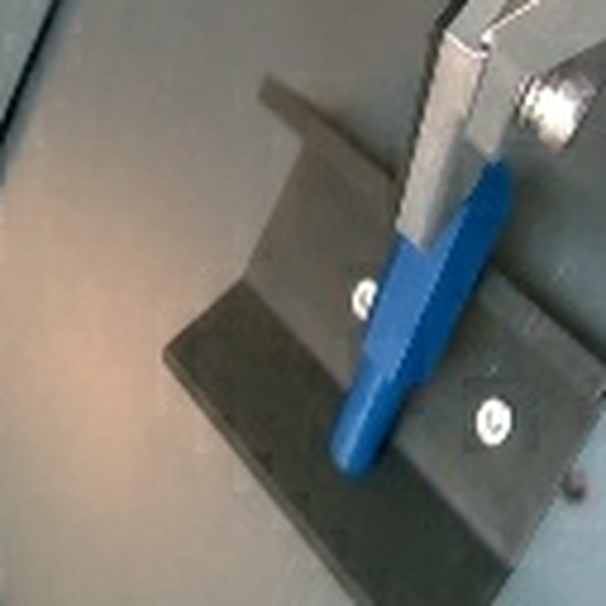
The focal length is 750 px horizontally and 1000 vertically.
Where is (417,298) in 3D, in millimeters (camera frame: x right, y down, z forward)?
(29, -1, 197)

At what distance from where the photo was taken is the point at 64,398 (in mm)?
338

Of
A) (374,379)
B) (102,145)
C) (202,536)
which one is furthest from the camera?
(102,145)

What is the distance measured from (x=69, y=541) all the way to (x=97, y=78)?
0.519 ft

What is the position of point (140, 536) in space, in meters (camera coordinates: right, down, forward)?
(-0.069, 0.073, 0.317)

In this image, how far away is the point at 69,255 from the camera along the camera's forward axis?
33.9 cm

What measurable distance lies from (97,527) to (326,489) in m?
0.13

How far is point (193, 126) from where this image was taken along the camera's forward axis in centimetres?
31.0

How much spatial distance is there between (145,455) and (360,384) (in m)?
0.12

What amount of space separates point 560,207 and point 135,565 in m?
0.20

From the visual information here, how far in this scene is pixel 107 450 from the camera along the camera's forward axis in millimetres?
326

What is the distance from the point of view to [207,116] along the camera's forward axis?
12.08 inches

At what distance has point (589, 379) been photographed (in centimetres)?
19.8

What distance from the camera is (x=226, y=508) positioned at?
0.30 meters

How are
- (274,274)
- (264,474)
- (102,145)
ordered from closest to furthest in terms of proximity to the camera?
(264,474), (274,274), (102,145)

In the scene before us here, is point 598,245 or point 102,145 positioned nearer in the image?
point 598,245

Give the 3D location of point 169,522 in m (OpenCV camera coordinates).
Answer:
(-0.055, 0.067, 0.311)

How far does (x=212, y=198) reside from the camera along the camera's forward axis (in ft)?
1.00

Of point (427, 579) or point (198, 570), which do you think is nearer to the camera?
point (427, 579)

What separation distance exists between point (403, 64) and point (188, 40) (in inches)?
3.82

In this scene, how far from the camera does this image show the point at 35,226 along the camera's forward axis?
34.9 centimetres
